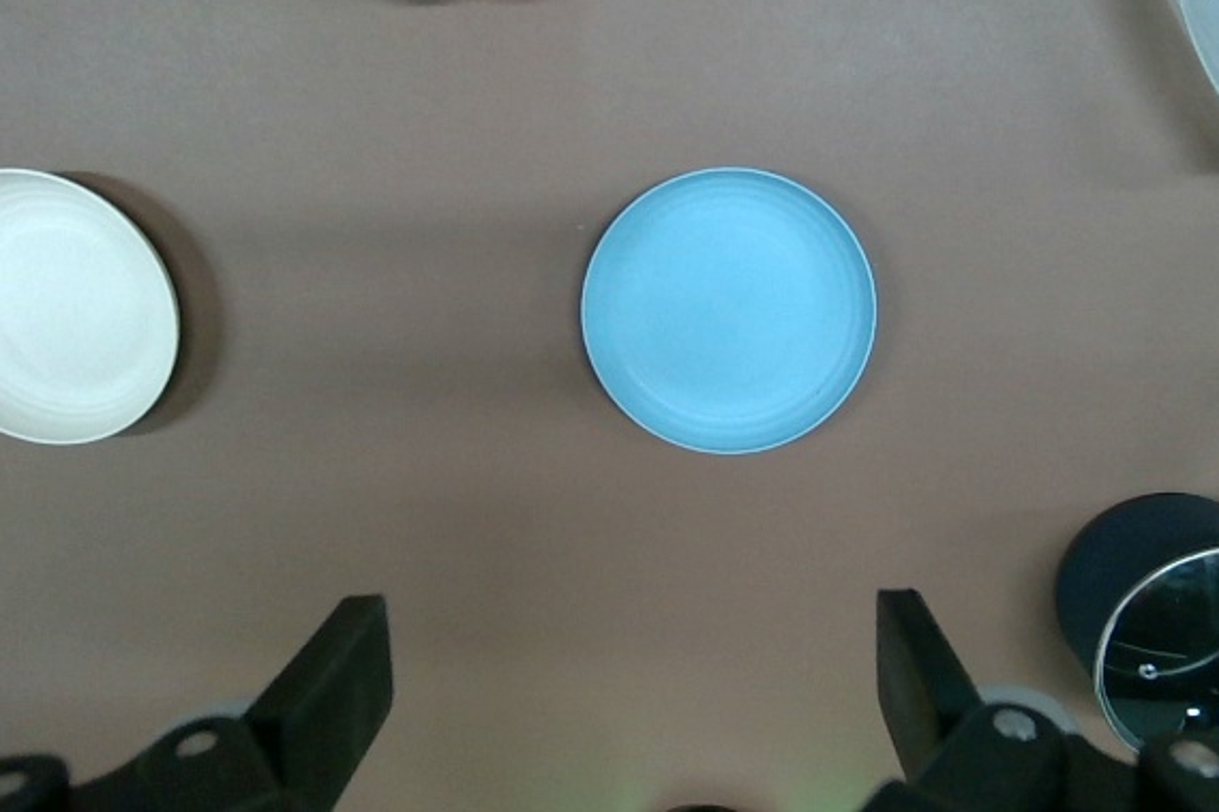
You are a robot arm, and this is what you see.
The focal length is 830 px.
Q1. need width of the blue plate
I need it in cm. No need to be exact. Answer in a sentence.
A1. It's about 20 centimetres across.

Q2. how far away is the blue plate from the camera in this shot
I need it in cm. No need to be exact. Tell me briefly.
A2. Roughly 57 centimetres.

